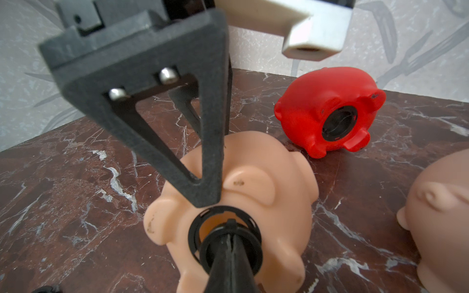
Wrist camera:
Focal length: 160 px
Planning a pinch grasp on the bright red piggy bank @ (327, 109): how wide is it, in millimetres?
114
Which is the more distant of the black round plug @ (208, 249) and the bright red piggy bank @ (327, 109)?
bright red piggy bank
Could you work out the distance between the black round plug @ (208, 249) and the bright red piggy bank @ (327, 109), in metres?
0.170
